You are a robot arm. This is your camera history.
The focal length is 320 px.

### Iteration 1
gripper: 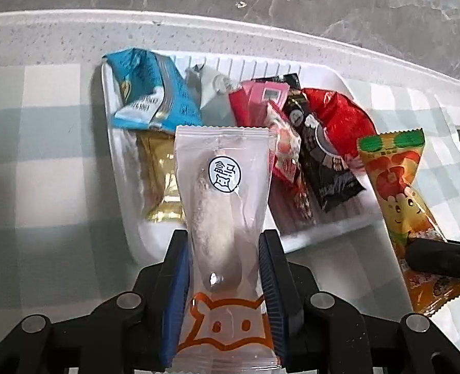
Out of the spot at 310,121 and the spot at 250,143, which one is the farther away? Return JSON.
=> {"answer": "spot at 310,121"}
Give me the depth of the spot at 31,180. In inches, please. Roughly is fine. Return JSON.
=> {"answer_in": 8}

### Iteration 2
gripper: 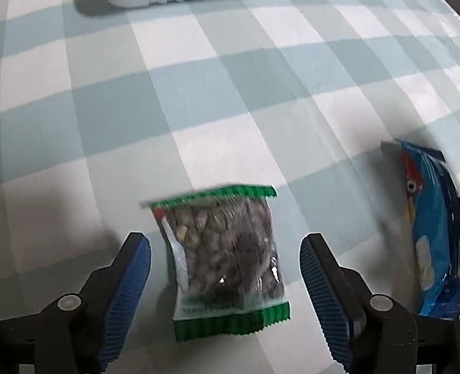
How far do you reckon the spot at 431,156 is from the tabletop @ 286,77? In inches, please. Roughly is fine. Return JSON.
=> {"answer_in": 5}

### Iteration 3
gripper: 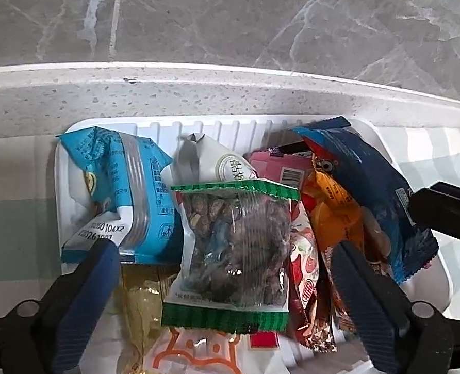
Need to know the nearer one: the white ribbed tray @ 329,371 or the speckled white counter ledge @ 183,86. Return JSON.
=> {"answer": "white ribbed tray"}
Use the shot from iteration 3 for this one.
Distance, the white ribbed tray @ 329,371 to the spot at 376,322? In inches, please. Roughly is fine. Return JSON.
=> {"answer_in": 5}
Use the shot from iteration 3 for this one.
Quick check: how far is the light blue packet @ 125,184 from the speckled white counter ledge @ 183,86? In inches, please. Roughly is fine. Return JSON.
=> {"answer_in": 3}
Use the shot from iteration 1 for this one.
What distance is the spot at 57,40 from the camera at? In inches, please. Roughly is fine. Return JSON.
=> {"answer_in": 9}
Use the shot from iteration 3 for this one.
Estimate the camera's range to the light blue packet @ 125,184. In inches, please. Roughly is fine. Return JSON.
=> {"answer_in": 6}
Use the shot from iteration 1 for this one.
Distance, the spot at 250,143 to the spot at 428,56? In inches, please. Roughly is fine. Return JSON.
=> {"answer_in": 20}
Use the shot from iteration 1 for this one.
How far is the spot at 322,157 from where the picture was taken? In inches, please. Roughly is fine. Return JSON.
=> {"answer_in": 11}
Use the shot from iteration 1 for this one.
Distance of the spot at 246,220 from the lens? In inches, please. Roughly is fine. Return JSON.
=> {"answer_in": 5}
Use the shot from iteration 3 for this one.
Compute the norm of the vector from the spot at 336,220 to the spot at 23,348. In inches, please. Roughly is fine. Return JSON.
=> {"answer_in": 7}
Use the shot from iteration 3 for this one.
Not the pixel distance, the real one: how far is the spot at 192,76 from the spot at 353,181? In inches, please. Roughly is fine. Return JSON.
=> {"answer_in": 5}
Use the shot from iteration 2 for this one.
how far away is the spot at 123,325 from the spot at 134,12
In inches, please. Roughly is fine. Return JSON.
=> {"answer_in": 9}
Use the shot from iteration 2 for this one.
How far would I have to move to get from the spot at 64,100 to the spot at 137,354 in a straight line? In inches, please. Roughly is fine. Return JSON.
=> {"answer_in": 6}
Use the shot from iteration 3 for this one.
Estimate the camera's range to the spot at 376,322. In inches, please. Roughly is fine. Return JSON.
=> {"answer_in": 3}
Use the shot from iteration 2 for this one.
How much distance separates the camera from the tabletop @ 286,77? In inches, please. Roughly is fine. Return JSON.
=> {"answer_in": 9}
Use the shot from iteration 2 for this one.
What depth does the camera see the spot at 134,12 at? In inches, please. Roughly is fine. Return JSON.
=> {"answer_in": 9}
